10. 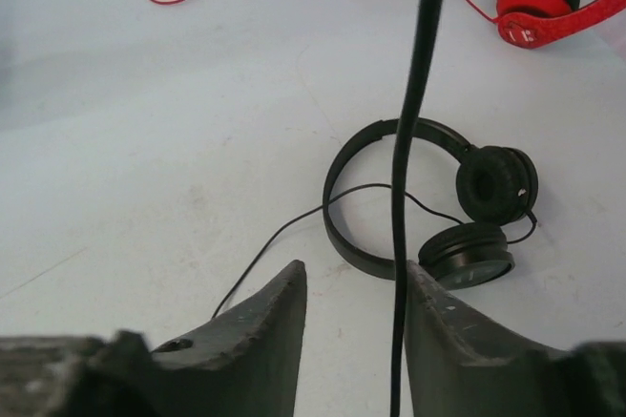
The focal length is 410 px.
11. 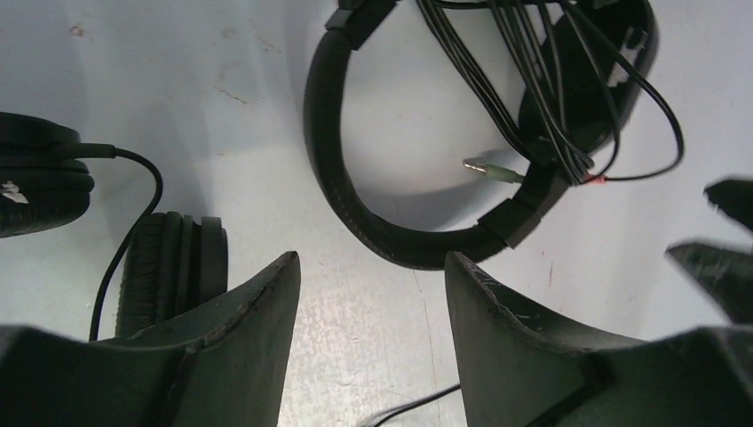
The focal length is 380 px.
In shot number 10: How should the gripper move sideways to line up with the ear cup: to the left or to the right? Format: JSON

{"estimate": "right"}

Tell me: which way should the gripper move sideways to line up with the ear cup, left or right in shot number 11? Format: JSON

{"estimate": "left"}

